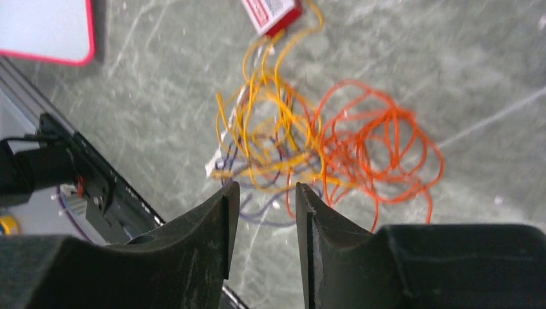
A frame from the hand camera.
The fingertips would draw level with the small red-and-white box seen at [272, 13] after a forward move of 140 mm.
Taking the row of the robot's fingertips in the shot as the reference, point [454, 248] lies below it.
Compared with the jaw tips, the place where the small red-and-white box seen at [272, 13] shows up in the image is higher.
